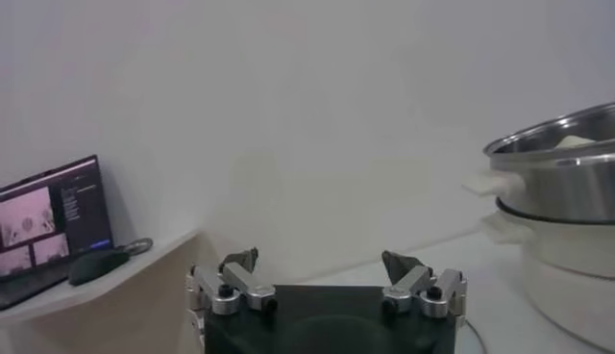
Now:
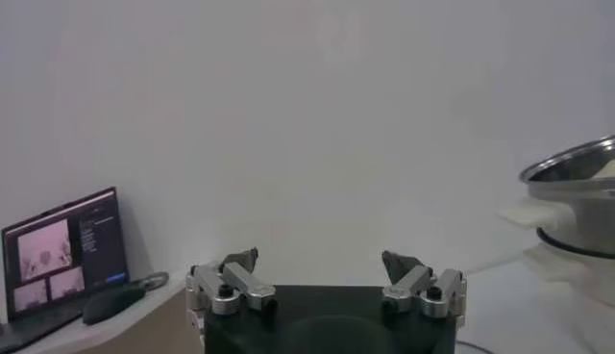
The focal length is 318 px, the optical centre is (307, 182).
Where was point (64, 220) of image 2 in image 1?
[46, 188]
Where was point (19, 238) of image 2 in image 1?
[0, 204]
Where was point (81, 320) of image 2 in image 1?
[66, 282]
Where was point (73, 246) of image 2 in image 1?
[56, 214]
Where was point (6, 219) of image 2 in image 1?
out of view
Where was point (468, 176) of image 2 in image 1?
[443, 151]
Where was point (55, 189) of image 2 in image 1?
[34, 156]
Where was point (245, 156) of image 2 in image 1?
[228, 126]
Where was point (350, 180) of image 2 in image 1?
[330, 152]
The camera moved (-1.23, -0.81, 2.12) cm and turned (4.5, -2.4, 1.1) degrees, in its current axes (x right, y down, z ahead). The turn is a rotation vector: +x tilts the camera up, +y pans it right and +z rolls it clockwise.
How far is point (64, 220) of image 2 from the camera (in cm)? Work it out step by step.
Match in image 1: (46, 188)
Lens distortion: small
Corrected for the turn = (46, 188) rotated by (-4.5, 2.4, -1.1) degrees = (67, 217)
Disparity in x = 67 − 64 = 3 px, too small to triangulate
Estimated depth ≈ 82.3 cm
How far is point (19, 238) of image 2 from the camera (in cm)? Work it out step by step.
Match in image 1: (0, 204)
Lens distortion: small
Corrected for the turn = (0, 204) rotated by (-4.5, 2.4, -1.1) degrees = (23, 234)
Disparity in x = 23 − 19 = 4 px, too small to triangulate
Estimated depth ≈ 85.3 cm
